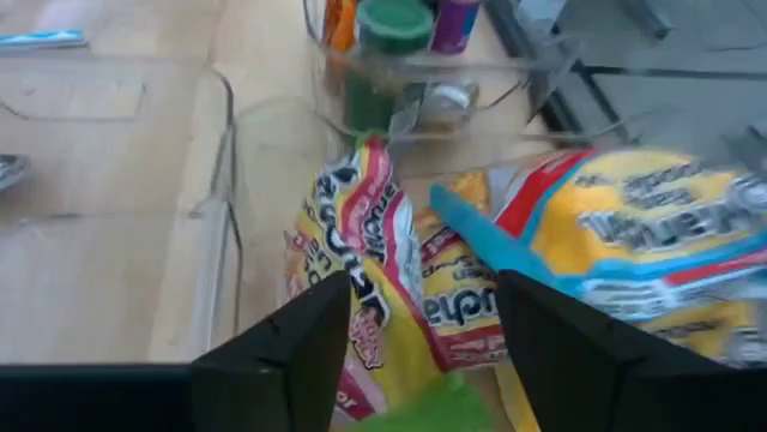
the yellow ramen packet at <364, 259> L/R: Left.
